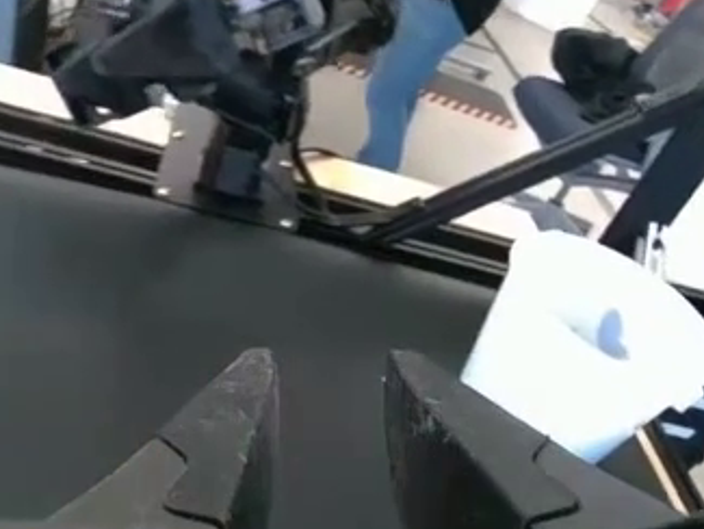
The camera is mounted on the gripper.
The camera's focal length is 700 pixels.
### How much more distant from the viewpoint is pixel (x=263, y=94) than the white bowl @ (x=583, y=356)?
Approx. 0.089 m

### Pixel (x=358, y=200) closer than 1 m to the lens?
Yes

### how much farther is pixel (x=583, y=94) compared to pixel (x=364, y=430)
Approx. 2.187 m

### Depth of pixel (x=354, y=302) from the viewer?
Approx. 0.578 m

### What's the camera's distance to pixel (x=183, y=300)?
Approx. 0.505 m

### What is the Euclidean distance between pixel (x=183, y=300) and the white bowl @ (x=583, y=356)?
Approx. 0.273 m

